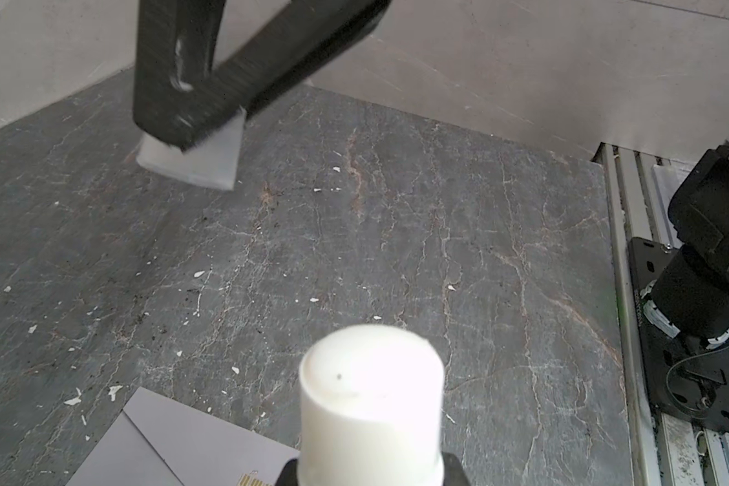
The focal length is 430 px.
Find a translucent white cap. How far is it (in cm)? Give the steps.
Pixel: (370, 372)
Edges: (302, 421), (440, 422)
Size in pixels = √((440 − 302)² + (422 − 421)²) = 138 px
Physical size ≈ 2.1 cm
Distance from the camera = focal length × physical size ÷ size in pixels = 430 × 2.1 ÷ 138 = 6.5 cm
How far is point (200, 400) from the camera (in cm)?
30.1
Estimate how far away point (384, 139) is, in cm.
58.1
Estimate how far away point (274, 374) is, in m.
0.322
